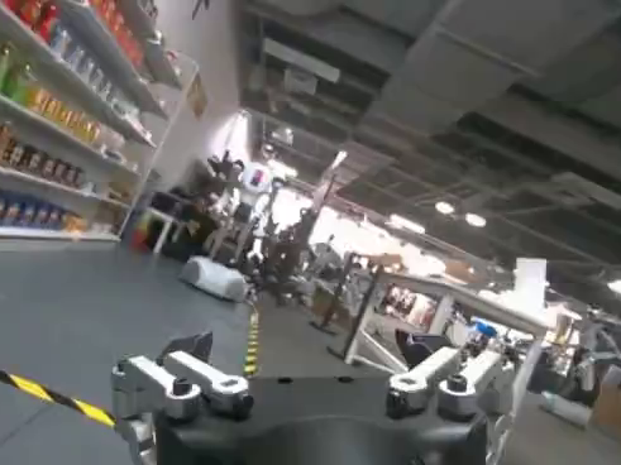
Going straight from the surface at (x=108, y=105) to the surface at (x=58, y=291) covers 4 feet.
Going straight from the surface at (x=529, y=42) to the surface at (x=85, y=66) covers 11 feet.
Going straight from the surface at (x=23, y=444) to the surface at (x=516, y=67) covers 13 feet.
The surface at (x=85, y=66) has a depth from the camera of 8 feet.
Of the surface at (x=529, y=42) and the surface at (x=108, y=105), the one sitting further away is the surface at (x=529, y=42).
The scene depth at the surface at (x=516, y=67) is 12 feet.
Of the surface at (x=253, y=197) and the surface at (x=23, y=444), the camera is farther from the surface at (x=253, y=197).
The surface at (x=58, y=291) lies at roughly 6 feet from the camera.
